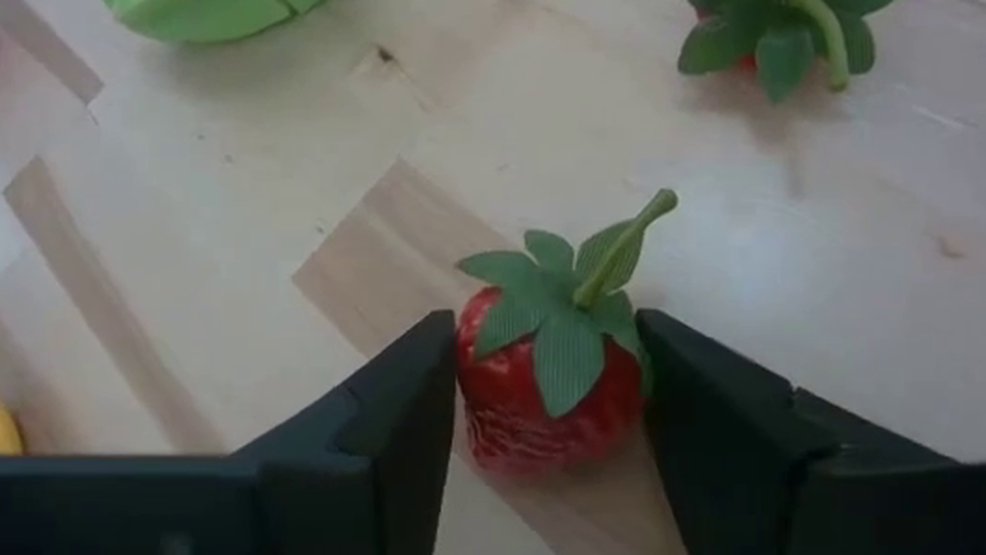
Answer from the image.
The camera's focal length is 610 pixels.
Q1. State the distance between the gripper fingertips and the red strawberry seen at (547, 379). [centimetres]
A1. Around 1.7 centimetres.

